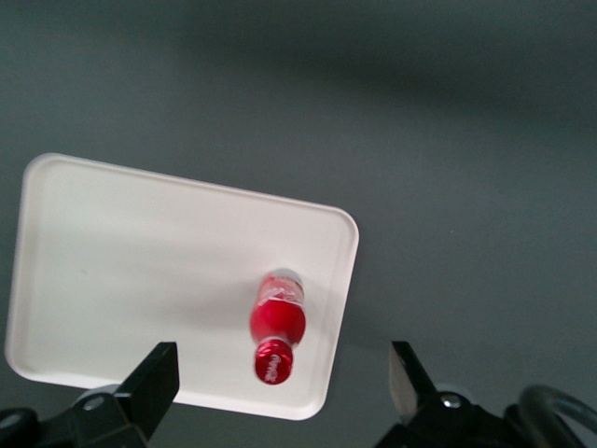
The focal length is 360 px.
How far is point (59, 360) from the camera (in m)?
0.412
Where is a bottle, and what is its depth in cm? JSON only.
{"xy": [278, 321], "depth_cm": 29.6}
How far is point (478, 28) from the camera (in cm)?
39.0
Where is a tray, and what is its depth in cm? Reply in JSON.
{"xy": [135, 259], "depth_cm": 40.1}
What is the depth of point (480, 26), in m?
0.390
